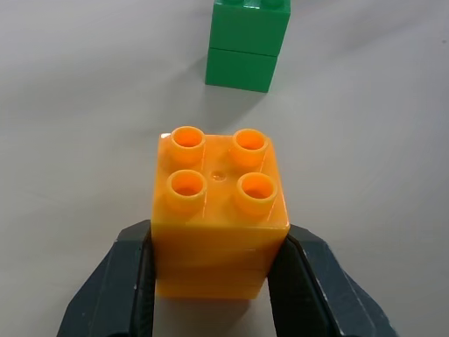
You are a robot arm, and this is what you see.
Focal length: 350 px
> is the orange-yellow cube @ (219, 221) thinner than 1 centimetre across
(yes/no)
No
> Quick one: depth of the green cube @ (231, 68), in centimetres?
15.6 centimetres
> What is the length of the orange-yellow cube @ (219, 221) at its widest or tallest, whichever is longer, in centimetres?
4.4 centimetres
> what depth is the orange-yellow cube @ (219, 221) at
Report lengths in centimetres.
7.8 centimetres
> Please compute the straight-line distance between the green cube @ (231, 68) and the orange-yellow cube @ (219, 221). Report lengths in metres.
0.104 metres
